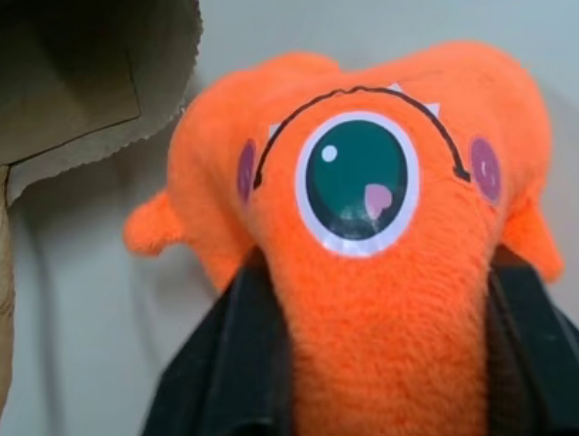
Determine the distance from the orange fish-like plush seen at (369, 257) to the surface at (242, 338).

around 19 mm

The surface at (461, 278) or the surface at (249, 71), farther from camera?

the surface at (249, 71)

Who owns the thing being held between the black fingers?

Can't tell from the photo

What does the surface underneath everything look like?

Plain, smooth and light grey

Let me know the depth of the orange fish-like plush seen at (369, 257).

around 70 mm

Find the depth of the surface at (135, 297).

around 154 mm

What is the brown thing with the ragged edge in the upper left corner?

A piece of torn cardboard, likely a box

